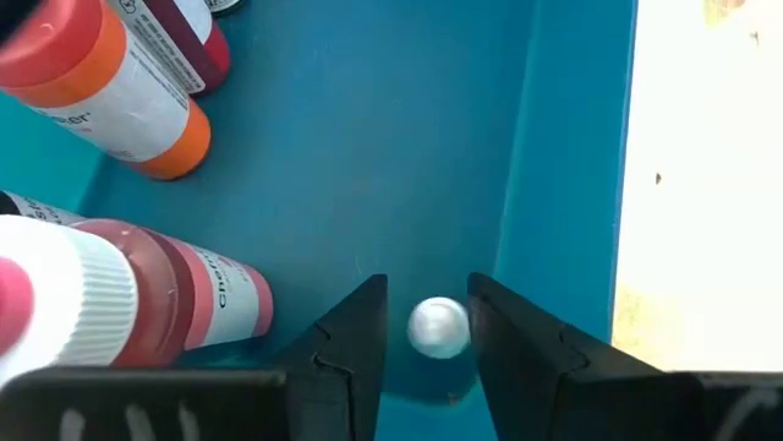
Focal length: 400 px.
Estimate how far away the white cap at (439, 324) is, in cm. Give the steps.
Actual size ~ 1.8 cm
Endpoints: (439, 297), (439, 359)
Size in the image = 359 - 297 = 62 px
Distance = focal length * actual size / size in the image = 400 * 1.8 / 62 = 11.6 cm
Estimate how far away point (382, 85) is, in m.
0.18
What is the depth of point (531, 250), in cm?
13.8
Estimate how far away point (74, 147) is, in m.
0.16
